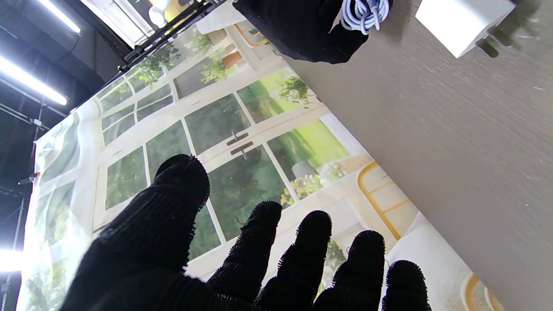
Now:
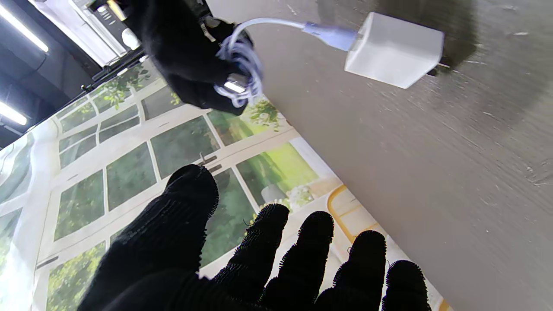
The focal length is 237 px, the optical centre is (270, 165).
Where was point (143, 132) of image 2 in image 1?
[177, 111]
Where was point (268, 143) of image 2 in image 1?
[298, 120]
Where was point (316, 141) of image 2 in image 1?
[348, 118]
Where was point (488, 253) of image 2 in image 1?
[525, 227]
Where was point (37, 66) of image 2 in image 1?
[71, 48]
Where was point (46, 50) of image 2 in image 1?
[78, 31]
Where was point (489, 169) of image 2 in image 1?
[534, 143]
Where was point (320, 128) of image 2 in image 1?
[353, 105]
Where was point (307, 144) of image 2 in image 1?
[338, 121]
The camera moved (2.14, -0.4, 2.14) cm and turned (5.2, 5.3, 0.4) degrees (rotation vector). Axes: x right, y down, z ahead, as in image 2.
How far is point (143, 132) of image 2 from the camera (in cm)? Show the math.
Match in image 1: (177, 111)
Lens distortion: small
Without the rotation = (177, 111) rotated by (-5.2, -5.3, -0.4) degrees = (152, 132)
Parallax in x = 152 - 143 = 9 px, too small to triangulate
Depth ≈ 80.0 cm
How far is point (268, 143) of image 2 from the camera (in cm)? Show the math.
Match in image 1: (298, 120)
Lens distortion: small
Without the rotation = (298, 120) rotated by (-5.2, -5.3, -0.4) degrees = (275, 142)
Parallax in x = 275 - 268 = 7 px, too small to triangulate
Depth ≈ 65.8 cm
